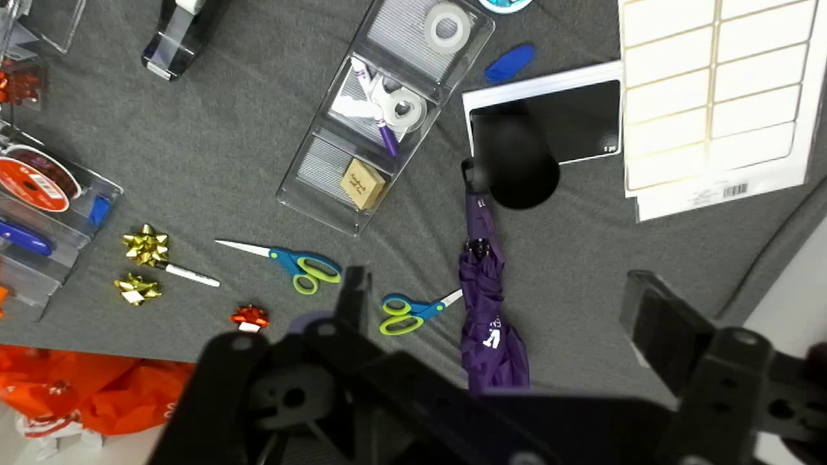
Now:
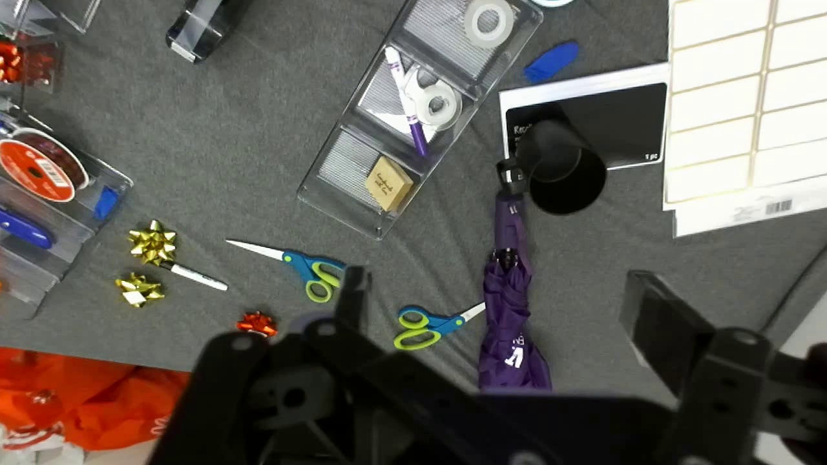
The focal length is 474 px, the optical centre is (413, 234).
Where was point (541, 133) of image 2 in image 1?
[504, 130]
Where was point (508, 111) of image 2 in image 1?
[471, 111]
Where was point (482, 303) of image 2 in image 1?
[459, 290]
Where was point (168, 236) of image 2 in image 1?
[160, 239]
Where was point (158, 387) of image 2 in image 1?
[168, 374]
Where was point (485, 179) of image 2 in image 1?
[455, 175]
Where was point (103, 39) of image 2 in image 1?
[84, 57]
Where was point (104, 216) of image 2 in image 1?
[98, 222]
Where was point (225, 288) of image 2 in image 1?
[217, 284]
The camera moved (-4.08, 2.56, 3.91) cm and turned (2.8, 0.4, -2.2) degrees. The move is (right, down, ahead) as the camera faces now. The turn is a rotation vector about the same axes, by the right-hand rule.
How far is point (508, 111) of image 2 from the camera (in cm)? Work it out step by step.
Match in image 1: (471, 111)
Lens distortion: small
Without the rotation = (471, 111) rotated by (-2.8, -0.4, 2.2) degrees = (471, 138)
Parallax in x = 471 − 508 = -37 px
Pixels from centre = 471 − 413 = 58 px
Depth = (focal length × move right − pixels from centre × move ahead) ÷ parallax = (474 × (-4.08) − 58 × 3.91) ÷ (-37) = (-1933.92 − 226.78) ÷ (-37) = -2160.7 ÷ (-37) = 58.4 cm
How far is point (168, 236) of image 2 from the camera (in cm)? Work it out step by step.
Match in image 1: (160, 239)
Lens distortion: small
Without the rotation = (160, 239) rotated by (-2.8, -0.4, 2.2) degrees = (155, 252)
Parallax in y = 252 − 236 = 16 px
Pixels from centre = 252 − 234 = 18 px
Depth = (focal length × move down − pixels from centre × move ahead) ÷ parallax = (474 × 2.56 − 18 × 3.91) ÷ 16 = (1213.44 − 70.38) ÷ 16 = 1143.06 ÷ 16 = 71.4 cm
